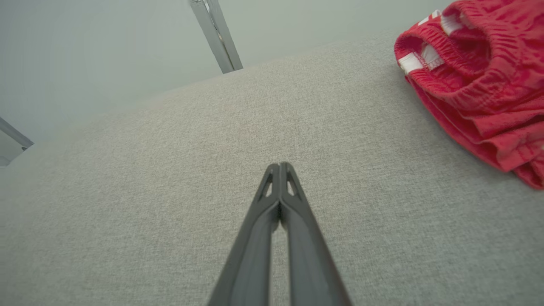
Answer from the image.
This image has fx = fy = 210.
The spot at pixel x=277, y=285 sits 133 mm from the camera.
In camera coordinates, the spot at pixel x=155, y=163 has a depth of 242 mm.
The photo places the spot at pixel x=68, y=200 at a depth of 247 mm.
